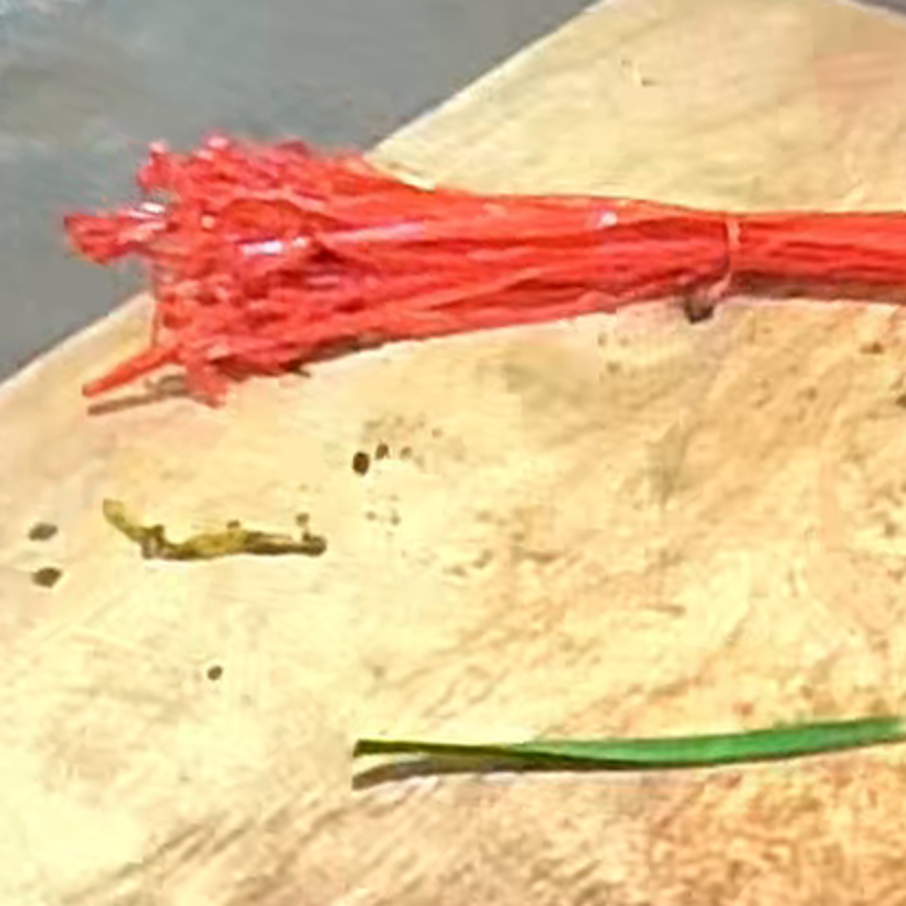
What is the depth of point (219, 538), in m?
0.427
